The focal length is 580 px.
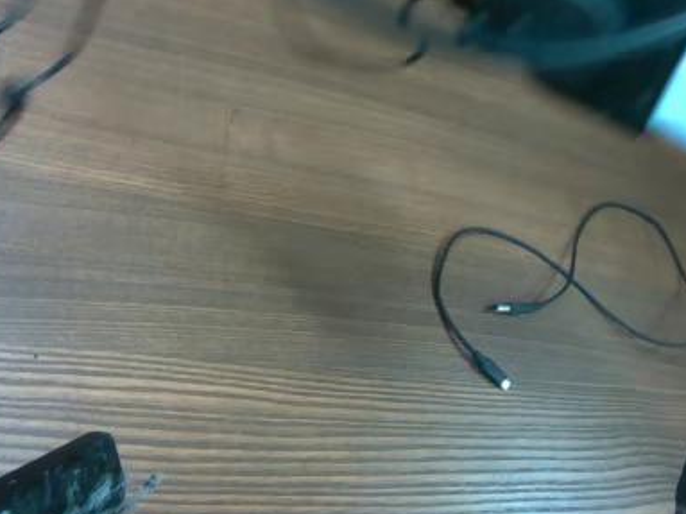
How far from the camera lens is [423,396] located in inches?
17.03

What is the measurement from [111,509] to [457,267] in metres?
0.430

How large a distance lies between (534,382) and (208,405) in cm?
26.7

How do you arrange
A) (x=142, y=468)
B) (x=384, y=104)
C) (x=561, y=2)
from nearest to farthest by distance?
(x=561, y=2) → (x=142, y=468) → (x=384, y=104)

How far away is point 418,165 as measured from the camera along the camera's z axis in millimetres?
545

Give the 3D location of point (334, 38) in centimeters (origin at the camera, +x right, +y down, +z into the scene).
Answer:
(-0.8, -21.8, 58.3)

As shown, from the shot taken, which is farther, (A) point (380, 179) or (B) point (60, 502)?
(A) point (380, 179)

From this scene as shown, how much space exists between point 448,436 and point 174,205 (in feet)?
0.858

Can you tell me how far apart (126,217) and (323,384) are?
0.177 meters

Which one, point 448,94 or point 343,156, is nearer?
point 343,156

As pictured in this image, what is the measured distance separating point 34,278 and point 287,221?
0.174m

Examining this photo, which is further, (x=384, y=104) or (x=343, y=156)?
(x=384, y=104)

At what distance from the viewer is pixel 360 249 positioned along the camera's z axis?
475mm

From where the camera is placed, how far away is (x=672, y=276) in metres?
0.618

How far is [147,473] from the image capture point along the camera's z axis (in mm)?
345

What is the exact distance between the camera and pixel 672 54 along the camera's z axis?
0.608ft

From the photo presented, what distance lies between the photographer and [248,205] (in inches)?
17.93

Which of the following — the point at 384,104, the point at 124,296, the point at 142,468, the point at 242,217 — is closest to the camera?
the point at 142,468

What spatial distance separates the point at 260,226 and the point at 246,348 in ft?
0.322

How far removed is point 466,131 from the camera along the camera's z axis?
0.595m

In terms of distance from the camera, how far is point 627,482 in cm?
46.4

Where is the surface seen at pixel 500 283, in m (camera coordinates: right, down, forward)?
(0.143, 0.024, 0.515)

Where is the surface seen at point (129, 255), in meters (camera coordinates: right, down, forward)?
(-0.140, -0.001, 0.403)
